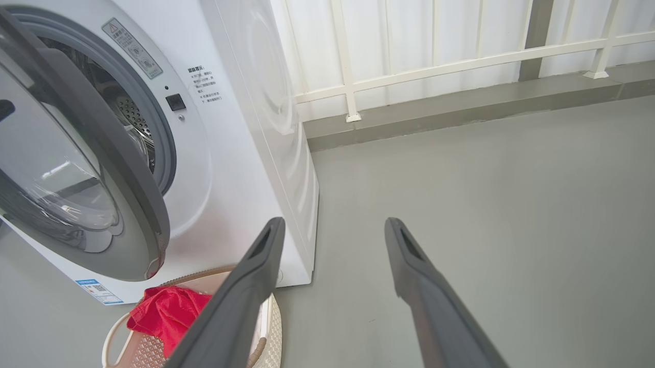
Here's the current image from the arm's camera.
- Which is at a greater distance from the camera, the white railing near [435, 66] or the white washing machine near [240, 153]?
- The white railing.
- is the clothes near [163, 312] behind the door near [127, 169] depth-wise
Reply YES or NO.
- YES.
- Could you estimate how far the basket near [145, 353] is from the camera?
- 48.3 cm.
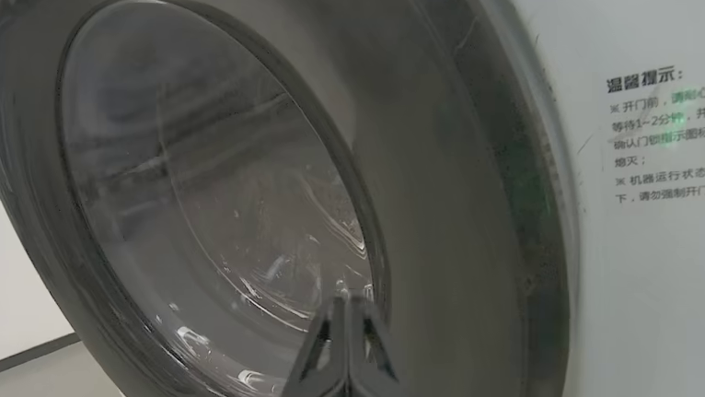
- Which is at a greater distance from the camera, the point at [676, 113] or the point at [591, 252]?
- The point at [591, 252].
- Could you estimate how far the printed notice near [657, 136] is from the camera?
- 19.1 cm.
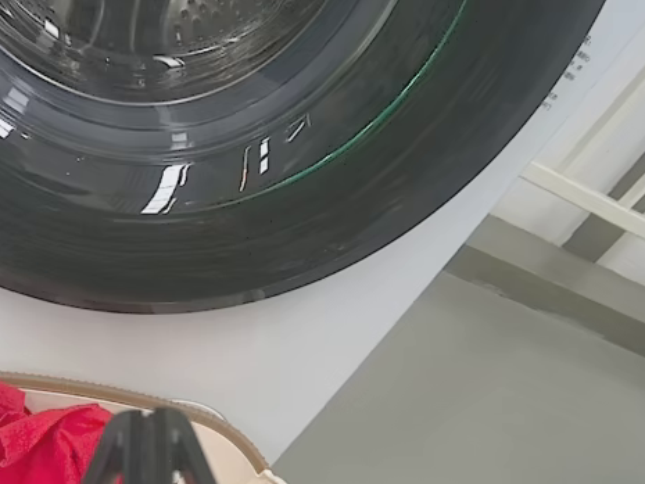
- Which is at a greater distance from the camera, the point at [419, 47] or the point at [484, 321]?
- The point at [484, 321].
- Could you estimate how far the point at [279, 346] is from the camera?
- 59.2 cm.
